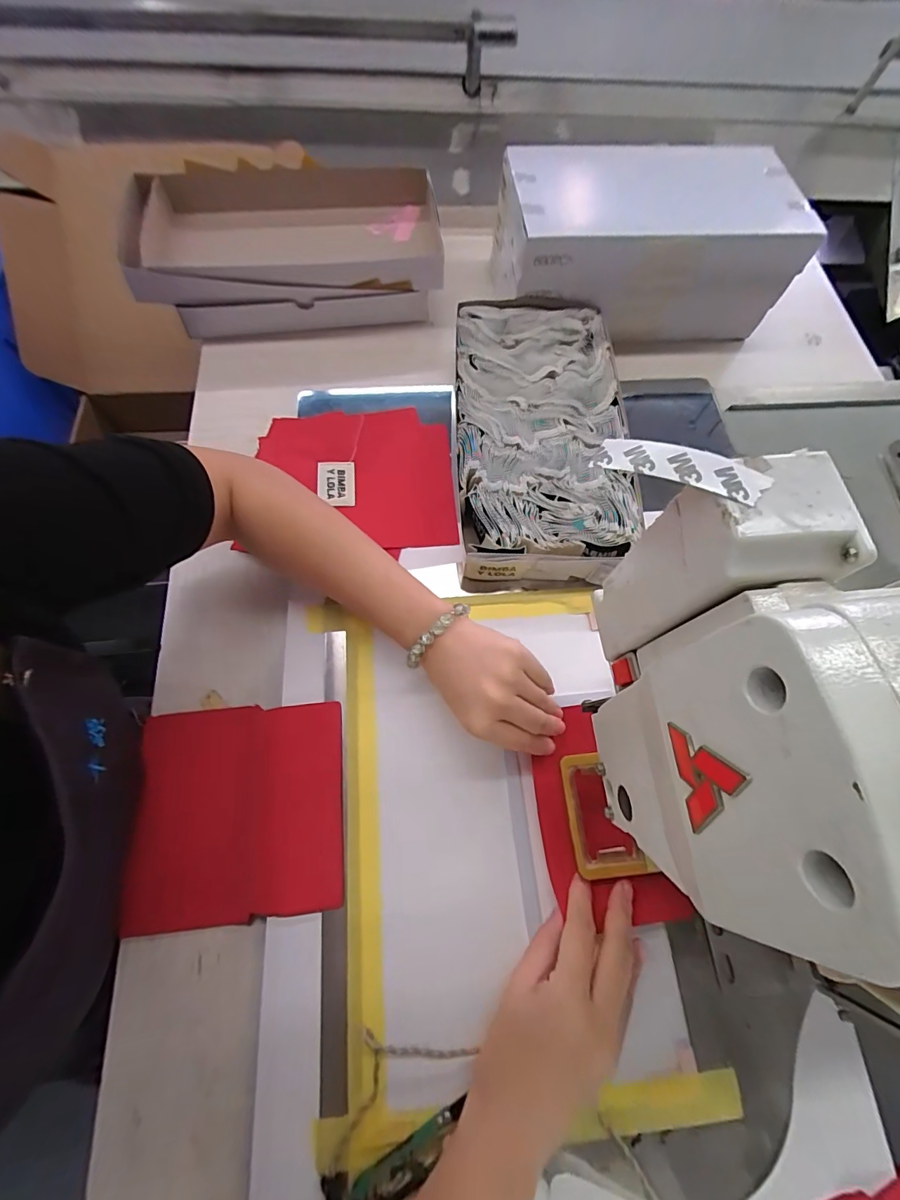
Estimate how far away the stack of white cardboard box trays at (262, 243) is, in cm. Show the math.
Endpoints: (119, 253), (444, 253)
Actual span ≈ 37.8 cm
Span in the image = 444 − 119 = 325 px
Focal length ≈ 450 px
Depth = focal length × actual span / span in the image = 450 × 37.8 / 325 = 52.3 cm
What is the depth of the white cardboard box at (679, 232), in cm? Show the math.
Endpoints: (494, 236), (825, 236)
Actual span ≈ 38.4 cm
Span in the image = 825 − 494 = 331 px
Depth = focal length × actual span / span in the image = 450 × 38.4 / 331 = 52.2 cm
